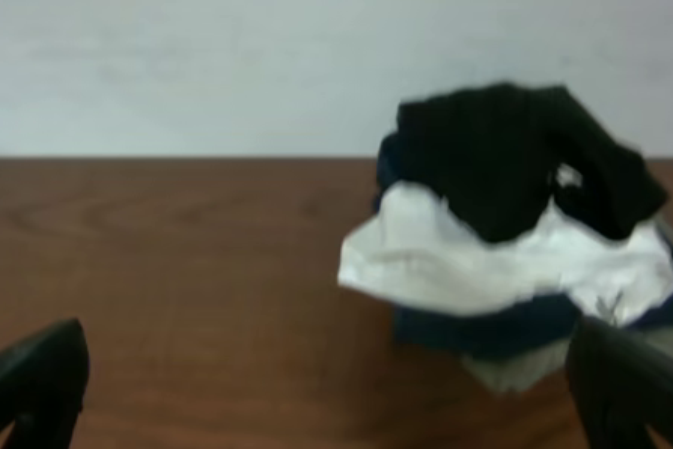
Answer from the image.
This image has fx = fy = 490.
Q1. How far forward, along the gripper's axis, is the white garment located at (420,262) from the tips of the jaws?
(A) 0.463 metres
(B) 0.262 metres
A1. B

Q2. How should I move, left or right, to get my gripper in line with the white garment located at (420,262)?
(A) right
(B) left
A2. A

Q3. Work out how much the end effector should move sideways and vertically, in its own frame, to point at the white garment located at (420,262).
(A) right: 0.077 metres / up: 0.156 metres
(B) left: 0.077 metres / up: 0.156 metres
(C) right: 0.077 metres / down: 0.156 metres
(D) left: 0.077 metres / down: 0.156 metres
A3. C

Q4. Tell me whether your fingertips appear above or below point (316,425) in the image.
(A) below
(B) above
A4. B

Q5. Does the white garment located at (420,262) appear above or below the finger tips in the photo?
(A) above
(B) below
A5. A

